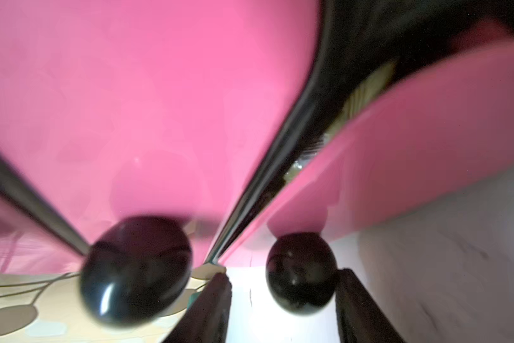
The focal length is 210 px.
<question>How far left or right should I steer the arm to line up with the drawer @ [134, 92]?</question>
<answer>left by 2.8 cm</answer>
